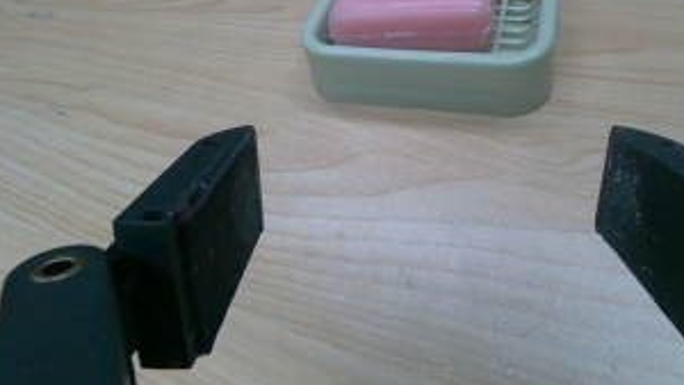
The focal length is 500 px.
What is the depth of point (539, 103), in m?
0.230
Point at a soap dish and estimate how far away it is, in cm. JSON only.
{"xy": [495, 80], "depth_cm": 21.8}
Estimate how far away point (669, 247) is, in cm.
8.1
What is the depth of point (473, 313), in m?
0.180
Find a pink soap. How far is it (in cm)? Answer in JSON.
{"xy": [416, 1], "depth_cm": 22.8}
